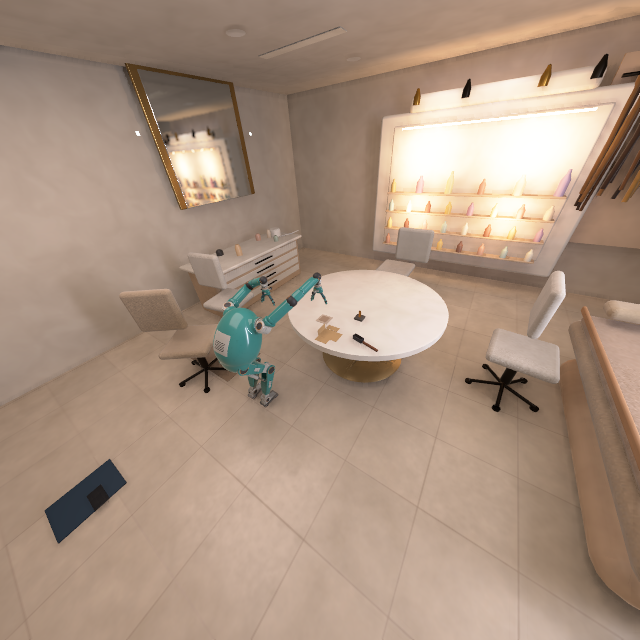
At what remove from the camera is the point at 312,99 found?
4.491 meters

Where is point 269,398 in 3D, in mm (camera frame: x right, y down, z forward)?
(-537, 834, 2482)

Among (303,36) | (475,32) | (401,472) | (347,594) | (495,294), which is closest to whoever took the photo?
(347,594)

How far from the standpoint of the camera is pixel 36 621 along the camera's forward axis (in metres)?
1.395

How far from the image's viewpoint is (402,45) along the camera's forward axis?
2.749 meters

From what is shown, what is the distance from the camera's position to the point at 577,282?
12.345 feet

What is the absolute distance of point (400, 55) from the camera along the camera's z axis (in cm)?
305.6

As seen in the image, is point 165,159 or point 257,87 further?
point 257,87

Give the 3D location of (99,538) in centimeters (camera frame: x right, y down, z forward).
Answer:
(-159.3, 157.9, 168.8)

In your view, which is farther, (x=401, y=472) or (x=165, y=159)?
(x=165, y=159)

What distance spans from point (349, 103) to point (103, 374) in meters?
5.793

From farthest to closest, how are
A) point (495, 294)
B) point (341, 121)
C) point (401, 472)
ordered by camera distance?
point (341, 121) > point (495, 294) > point (401, 472)

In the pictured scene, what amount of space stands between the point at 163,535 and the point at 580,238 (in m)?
5.823

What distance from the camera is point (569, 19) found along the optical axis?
2.417 metres

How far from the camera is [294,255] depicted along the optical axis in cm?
471.9

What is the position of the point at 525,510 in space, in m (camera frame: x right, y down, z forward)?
(1.469, 1.362, 1.670)

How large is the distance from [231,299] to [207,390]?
3.984 ft

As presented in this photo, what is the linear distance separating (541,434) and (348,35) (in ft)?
14.125

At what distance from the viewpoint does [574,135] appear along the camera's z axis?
283.9 cm

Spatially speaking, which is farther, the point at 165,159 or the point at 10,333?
the point at 165,159

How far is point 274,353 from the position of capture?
3.136 meters

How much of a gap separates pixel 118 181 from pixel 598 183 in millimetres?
6092

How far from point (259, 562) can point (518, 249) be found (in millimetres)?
4951
